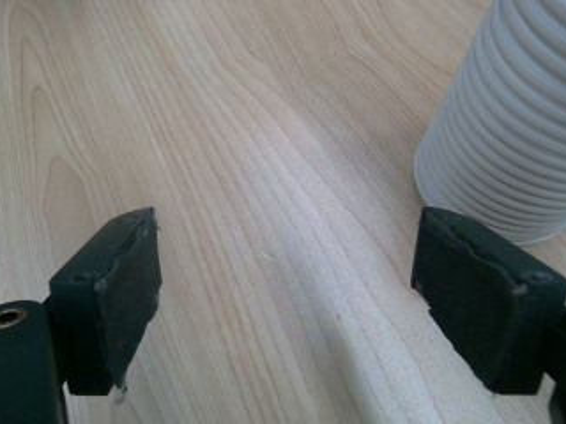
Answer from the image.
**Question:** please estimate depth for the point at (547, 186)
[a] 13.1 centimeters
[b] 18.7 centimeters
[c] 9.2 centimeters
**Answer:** [a]

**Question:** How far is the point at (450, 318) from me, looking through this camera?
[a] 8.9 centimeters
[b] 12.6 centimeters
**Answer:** [a]

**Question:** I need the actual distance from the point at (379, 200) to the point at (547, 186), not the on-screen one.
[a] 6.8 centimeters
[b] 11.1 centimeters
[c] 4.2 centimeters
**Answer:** [a]

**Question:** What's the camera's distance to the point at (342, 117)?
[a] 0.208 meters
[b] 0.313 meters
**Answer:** [a]

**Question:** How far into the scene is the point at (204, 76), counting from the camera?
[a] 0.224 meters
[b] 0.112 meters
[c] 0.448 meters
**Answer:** [a]

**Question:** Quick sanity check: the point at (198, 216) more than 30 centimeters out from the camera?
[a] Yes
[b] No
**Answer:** [b]

